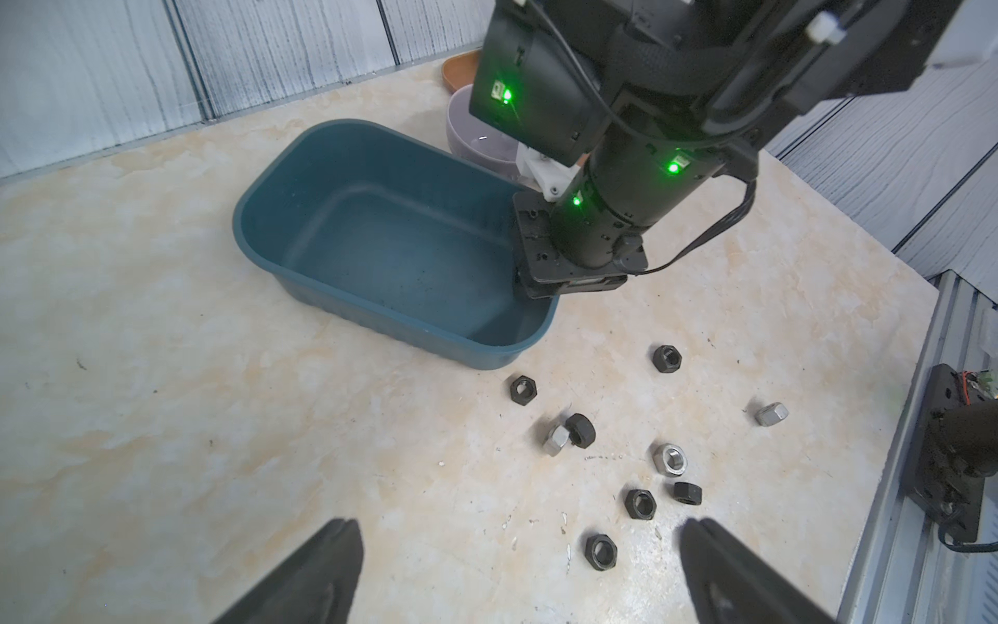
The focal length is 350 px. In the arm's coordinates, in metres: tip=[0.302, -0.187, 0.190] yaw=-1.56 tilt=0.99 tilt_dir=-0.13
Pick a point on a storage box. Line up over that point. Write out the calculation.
Storage box: at (379, 231)
Going straight down, the gripper lands at: (459, 531)
Gap right in the image ≈ -0.092 m
Gap up in the image ≈ 0.236 m
Image right, in the arm's axes = (cos(yaw), sin(yaw)) = (cos(-1.56), sin(-1.56)) = (0.011, -1.000)
Image up, in the arm's axes = (-sin(yaw), cos(yaw)) = (1.000, 0.011)
Move = gap right * image right + gap up * image up = -0.092 * (0.011, -1.000) + 0.236 * (1.000, 0.011) = (0.235, 0.095) m
New position = tip + move = (0.302, -0.187) + (0.235, 0.095) = (0.537, -0.092) m
Length of the move = sqrt(0.235^2 + 0.095^2) = 0.253 m
Lined up to begin with (within 0.02 m)? 0.253 >= 0.02, so no
